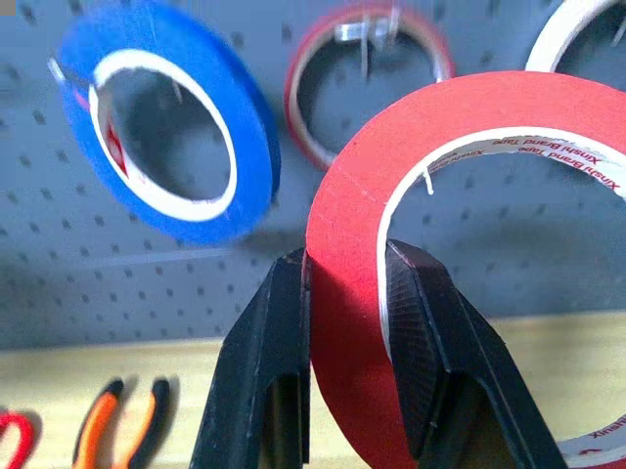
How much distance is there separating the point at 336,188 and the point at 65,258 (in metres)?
0.283

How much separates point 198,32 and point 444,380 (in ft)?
0.457

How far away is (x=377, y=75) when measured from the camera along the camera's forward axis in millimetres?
192

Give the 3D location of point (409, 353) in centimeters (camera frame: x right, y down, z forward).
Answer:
(1.9, 2.2, 7.2)

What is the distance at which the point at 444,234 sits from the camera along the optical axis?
269 mm

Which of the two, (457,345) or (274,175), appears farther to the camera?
(274,175)

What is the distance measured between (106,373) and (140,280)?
8.1 centimetres

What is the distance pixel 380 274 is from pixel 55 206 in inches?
10.21

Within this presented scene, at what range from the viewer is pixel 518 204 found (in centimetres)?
25.5

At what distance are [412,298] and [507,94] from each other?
0.063m

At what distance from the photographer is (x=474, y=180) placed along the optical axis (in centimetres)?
24.1

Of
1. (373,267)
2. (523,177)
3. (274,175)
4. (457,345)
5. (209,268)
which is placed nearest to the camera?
(457,345)

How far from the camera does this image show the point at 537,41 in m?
0.186

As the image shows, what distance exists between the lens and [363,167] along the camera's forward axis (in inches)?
3.87

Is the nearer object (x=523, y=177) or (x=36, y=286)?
(x=523, y=177)

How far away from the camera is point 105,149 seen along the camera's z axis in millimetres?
177

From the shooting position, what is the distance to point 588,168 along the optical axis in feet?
0.337

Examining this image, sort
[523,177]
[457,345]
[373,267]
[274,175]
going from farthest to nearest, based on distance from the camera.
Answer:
[523,177] > [274,175] > [373,267] > [457,345]

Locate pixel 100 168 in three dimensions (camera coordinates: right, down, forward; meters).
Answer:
(-0.100, -0.031, 0.183)

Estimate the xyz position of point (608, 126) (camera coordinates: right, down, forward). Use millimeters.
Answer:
(75, -27, 96)

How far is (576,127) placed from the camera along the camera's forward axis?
9.6cm

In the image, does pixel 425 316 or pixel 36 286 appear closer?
pixel 425 316

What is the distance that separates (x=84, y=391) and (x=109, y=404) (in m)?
0.034
